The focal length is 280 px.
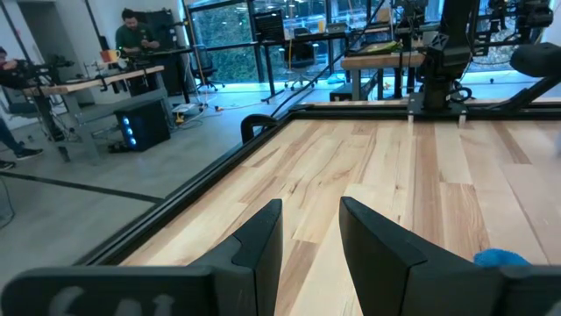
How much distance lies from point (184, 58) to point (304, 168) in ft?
13.092

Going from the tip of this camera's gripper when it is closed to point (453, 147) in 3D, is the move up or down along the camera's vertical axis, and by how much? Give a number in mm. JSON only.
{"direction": "up", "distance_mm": 45}

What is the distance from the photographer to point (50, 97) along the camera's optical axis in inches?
112.84

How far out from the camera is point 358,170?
49.4 centimetres

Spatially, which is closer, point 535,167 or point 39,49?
point 535,167

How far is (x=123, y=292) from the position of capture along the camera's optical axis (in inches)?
1.39

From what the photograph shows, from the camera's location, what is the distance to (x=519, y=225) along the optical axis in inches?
12.84

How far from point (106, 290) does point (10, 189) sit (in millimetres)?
3598

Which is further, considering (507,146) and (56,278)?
(507,146)

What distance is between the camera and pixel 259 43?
11.863 feet

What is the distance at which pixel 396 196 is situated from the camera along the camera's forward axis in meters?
0.410

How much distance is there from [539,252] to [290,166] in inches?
14.37

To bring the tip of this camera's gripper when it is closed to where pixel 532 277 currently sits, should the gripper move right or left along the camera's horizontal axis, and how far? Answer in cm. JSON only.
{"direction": "right", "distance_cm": 2.0}

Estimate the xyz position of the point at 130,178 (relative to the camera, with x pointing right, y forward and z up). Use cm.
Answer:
(-136.4, 251.1, -15.9)

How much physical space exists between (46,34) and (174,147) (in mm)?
2450

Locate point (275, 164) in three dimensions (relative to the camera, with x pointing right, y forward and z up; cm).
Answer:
(-1.5, 55.8, -0.8)

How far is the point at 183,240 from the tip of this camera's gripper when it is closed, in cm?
31.6

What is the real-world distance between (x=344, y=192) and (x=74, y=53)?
4.078 metres

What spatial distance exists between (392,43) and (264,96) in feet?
9.456

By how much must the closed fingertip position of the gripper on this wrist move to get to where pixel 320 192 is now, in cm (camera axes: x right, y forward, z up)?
(4.7, 33.4, -3.1)

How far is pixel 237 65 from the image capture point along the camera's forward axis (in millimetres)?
5024

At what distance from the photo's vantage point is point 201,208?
445mm

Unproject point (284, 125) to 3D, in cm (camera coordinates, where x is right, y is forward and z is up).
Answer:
(0.3, 75.9, 9.5)

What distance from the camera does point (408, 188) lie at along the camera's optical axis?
0.423 metres

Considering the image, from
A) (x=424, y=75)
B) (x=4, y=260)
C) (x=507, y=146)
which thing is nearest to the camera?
(x=507, y=146)

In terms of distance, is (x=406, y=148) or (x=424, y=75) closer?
(x=406, y=148)

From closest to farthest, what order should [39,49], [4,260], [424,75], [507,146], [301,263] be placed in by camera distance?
[301,263] < [507,146] < [424,75] < [4,260] < [39,49]
